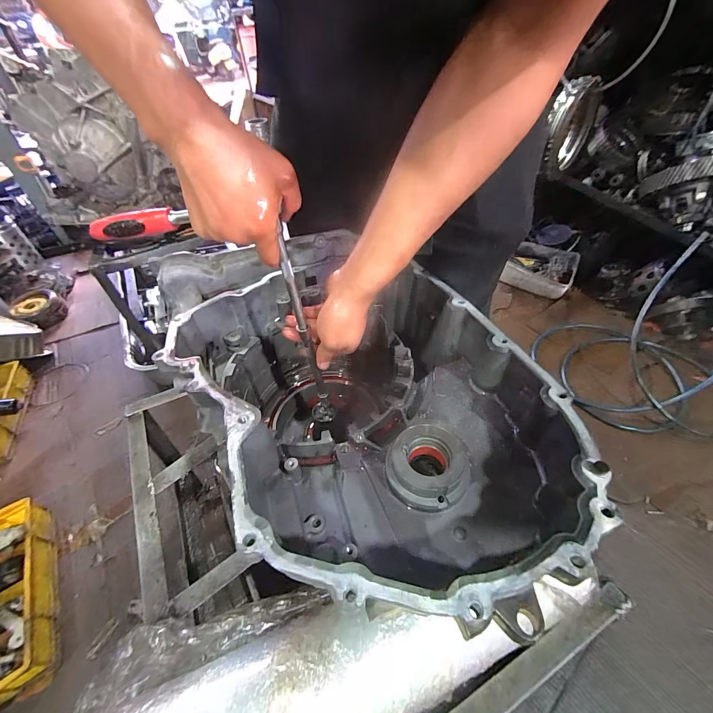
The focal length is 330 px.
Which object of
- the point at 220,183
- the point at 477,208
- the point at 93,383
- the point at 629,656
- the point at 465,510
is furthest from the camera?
the point at 93,383

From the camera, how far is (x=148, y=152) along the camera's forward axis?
2.789 ft

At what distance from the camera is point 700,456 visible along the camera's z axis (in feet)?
2.834

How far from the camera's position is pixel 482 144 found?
0.275 m

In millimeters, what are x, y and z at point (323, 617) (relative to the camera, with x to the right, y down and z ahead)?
(-33, 262, 330)

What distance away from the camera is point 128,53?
0.790 ft

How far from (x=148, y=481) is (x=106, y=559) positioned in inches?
17.63

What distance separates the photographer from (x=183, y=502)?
696 millimetres

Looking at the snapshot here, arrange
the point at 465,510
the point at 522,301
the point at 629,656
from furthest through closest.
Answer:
the point at 522,301, the point at 629,656, the point at 465,510

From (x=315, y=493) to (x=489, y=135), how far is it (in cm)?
37.0

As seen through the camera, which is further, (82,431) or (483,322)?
(82,431)

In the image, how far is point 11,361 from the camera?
1.057 meters

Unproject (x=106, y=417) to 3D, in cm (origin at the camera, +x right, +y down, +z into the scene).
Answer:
(-76.9, 18.9, 101.2)

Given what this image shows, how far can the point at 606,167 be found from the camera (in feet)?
3.350

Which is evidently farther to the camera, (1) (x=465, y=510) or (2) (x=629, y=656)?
(2) (x=629, y=656)

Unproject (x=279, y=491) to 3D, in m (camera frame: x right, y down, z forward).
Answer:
(-0.078, 0.137, 0.335)

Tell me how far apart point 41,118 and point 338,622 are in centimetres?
121.8

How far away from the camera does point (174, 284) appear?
463 mm

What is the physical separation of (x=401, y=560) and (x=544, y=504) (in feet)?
0.450

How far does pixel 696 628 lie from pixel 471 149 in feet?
3.249

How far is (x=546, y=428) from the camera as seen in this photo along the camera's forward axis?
0.310 meters

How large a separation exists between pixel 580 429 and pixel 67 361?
1.510 m

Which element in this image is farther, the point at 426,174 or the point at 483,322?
the point at 483,322
